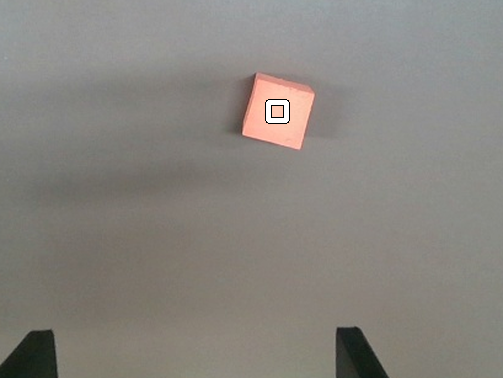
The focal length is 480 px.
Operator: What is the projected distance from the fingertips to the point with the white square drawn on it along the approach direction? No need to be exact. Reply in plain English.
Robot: Around 32 cm to go.
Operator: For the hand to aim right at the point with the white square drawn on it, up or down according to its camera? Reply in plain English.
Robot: Looks like up.
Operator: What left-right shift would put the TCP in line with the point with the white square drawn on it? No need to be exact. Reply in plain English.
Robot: I'd say 6 cm right.
